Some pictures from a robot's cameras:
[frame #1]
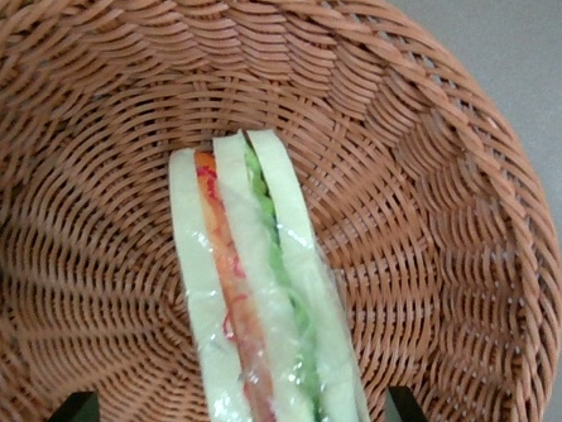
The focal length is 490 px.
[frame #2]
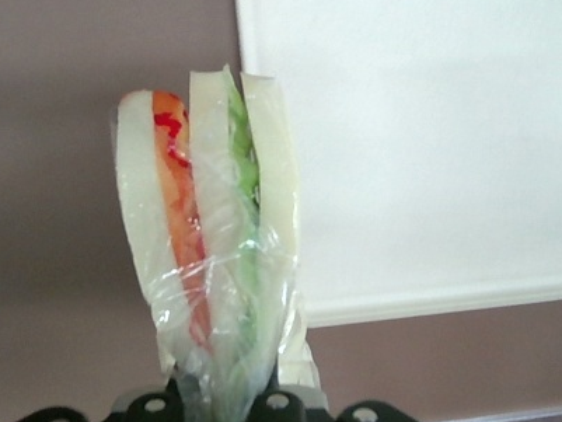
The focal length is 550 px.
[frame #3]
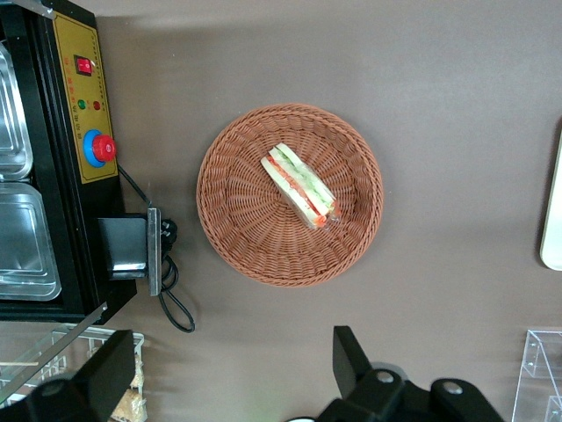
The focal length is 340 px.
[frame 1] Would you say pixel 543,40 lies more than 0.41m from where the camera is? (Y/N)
N
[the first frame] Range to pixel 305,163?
0.222m
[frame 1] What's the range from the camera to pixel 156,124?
0.228m
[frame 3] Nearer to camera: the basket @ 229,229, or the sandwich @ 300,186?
the sandwich
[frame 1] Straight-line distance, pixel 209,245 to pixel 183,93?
0.086m
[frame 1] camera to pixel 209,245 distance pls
0.167m
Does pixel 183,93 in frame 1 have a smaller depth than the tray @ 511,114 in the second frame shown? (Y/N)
Y
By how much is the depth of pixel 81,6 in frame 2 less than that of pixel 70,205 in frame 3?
0.152m
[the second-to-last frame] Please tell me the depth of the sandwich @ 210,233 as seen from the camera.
0.161m
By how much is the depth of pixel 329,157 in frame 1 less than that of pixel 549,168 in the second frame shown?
0.165m
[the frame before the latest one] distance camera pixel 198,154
0.173m
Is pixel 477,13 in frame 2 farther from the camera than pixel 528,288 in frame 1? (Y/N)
Y
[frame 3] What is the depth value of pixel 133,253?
0.572m
